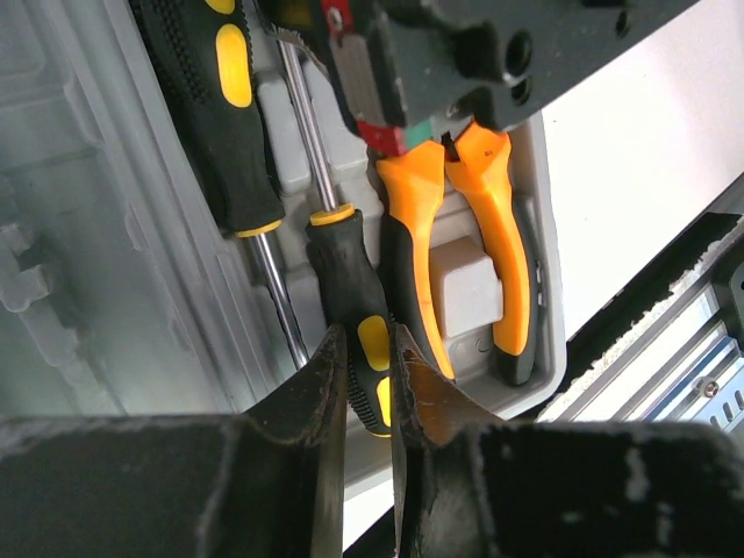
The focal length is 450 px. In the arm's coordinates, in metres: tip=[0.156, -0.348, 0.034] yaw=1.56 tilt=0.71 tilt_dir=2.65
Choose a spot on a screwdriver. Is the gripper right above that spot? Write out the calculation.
Screwdriver: at (352, 293)
Where the gripper would land: (368, 336)
Gap right in the picture ~ -0.006 m
Gap up in the picture ~ 0.017 m
Picture right, in the arm's axes = (cos(yaw), sin(yaw)) = (cos(1.56), sin(1.56)) = (0.011, 1.000)
Picture up, in the arm's axes = (-sin(yaw), cos(yaw)) = (-1.000, 0.011)
Move = gap right * picture right + gap up * picture up = -0.006 * (0.011, 1.000) + 0.017 * (-1.000, 0.011) = (-0.017, -0.006) m
New position = tip + move = (0.156, -0.348) + (-0.017, -0.006) = (0.139, -0.354) m
Distance to move = sqrt((-0.017)**2 + (-0.006)**2) = 0.018 m
Lined up (within 0.02 m)? 0.018 < 0.02, so yes
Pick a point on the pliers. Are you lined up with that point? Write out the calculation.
Pliers: at (473, 162)
Where the gripper would land: (368, 336)
Gap right in the picture ~ 0.037 m
Gap up in the picture ~ 0.055 m
Picture right, in the arm's axes = (cos(yaw), sin(yaw)) = (cos(1.56), sin(1.56)) = (0.011, 1.000)
Picture up, in the arm's axes = (-sin(yaw), cos(yaw)) = (-1.000, 0.011)
Move = gap right * picture right + gap up * picture up = 0.037 * (0.011, 1.000) + 0.055 * (-1.000, 0.011) = (-0.055, 0.038) m
New position = tip + move = (0.156, -0.348) + (-0.055, 0.038) = (0.101, -0.310) m
Distance to move = sqrt((-0.055)**2 + 0.038**2) = 0.067 m
Lined up (within 0.02 m)? 0.067 >= 0.02, so no
